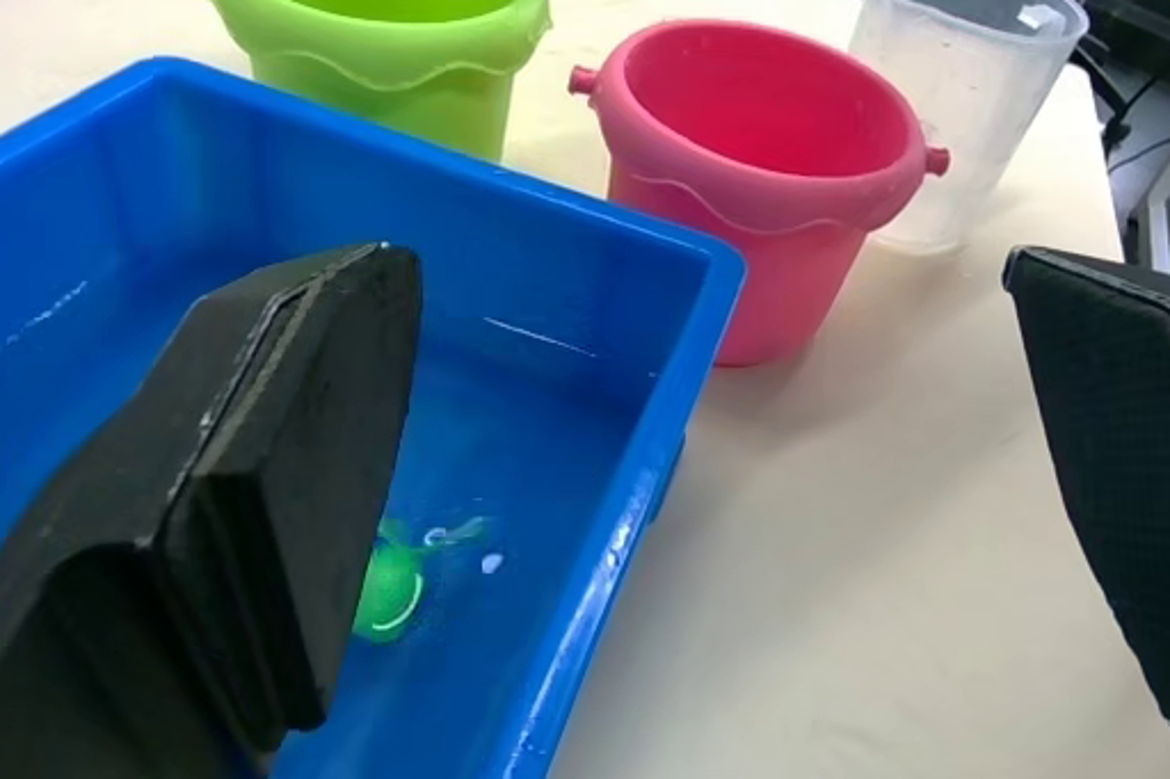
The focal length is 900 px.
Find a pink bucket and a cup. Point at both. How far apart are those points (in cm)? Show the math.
Pink bucket: pixel (839, 156), depth ≈ 34.1 cm
Cup: pixel (972, 37), depth ≈ 35.7 cm
Gap across the image ≈ 7.6 cm
Depth gap = 35.7 − 34.1 = 1.6 cm
Total distance = √(gap across the image² + depth gap²) = √(7.6² + 1.6²) = 7.8 cm
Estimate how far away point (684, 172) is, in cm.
26.3
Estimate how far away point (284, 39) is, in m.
0.287
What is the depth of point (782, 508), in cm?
28.8
